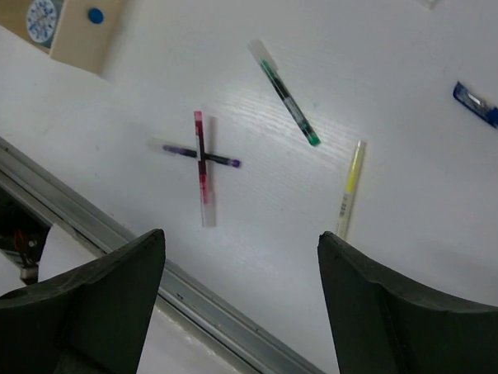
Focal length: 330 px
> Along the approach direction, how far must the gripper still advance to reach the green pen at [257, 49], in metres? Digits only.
0.286
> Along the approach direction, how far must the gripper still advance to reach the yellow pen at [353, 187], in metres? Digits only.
0.136
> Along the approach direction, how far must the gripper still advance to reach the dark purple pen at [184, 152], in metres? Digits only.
0.228
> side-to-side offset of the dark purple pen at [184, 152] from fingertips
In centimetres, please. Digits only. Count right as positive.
-8.4
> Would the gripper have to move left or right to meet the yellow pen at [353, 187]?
right
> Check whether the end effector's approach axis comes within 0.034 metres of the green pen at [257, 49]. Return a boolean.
false
